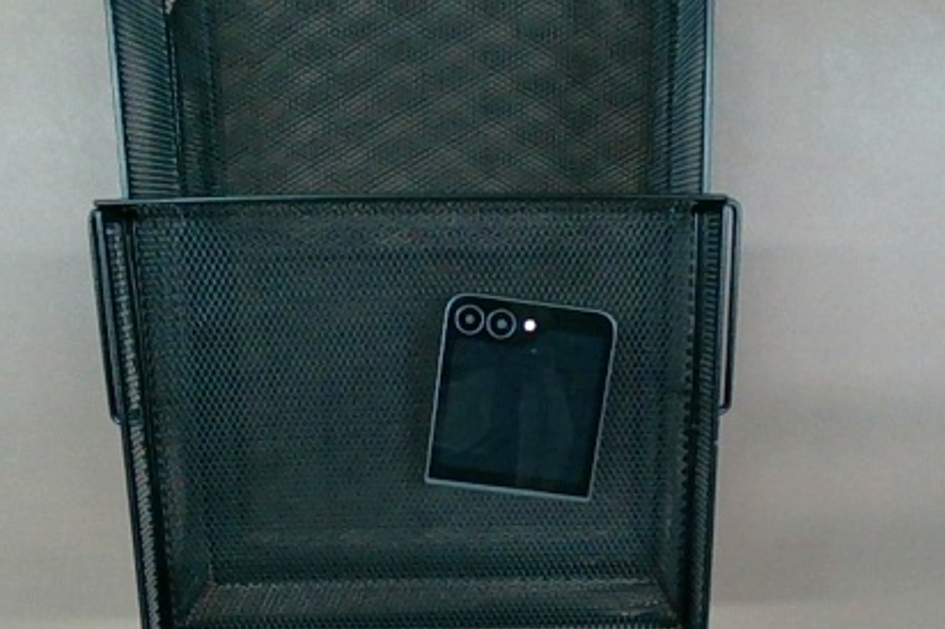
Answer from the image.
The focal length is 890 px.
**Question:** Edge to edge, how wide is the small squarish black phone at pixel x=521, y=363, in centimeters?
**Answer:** Maybe 7.1 cm.

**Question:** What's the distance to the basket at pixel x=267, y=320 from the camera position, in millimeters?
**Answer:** The camera is 482 mm from the basket at pixel x=267, y=320.

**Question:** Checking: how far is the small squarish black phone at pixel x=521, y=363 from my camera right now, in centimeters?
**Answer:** The camera is 37.2 cm from the small squarish black phone at pixel x=521, y=363.

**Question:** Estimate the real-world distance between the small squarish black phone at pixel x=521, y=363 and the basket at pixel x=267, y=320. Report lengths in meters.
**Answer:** Approximately 0.177 m.

